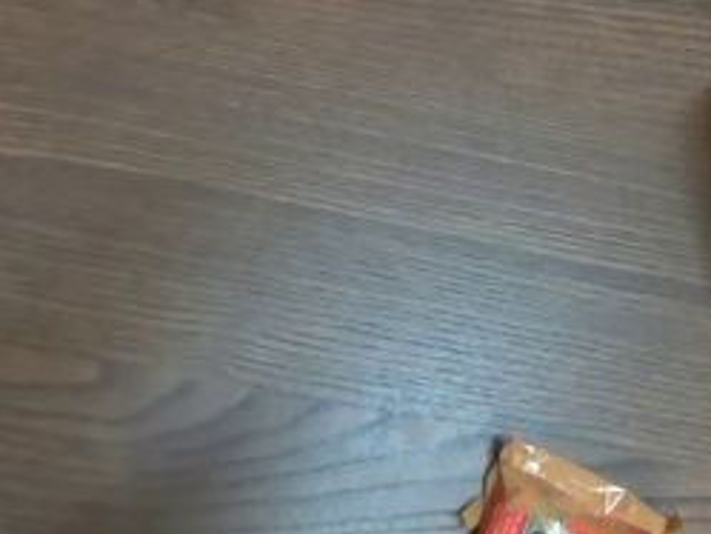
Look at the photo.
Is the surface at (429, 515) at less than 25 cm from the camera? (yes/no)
No.

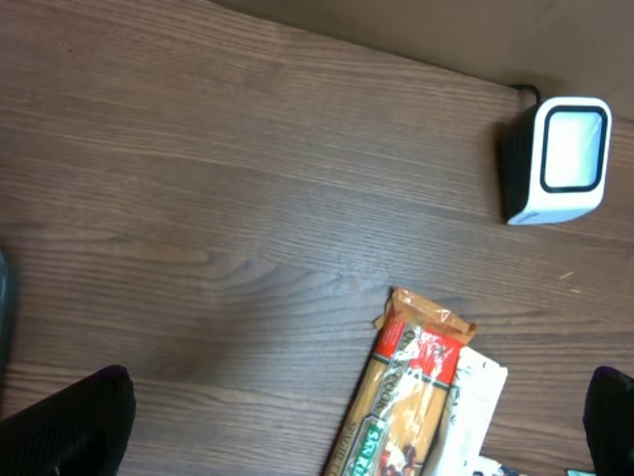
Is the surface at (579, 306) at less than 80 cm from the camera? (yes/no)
Yes.

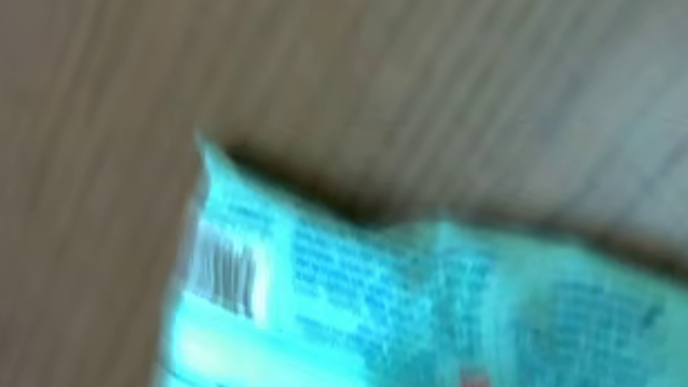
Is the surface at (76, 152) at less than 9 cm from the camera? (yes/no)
No.

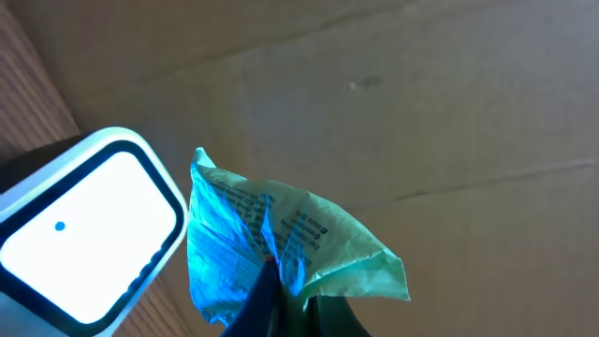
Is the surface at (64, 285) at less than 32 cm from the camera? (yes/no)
Yes.

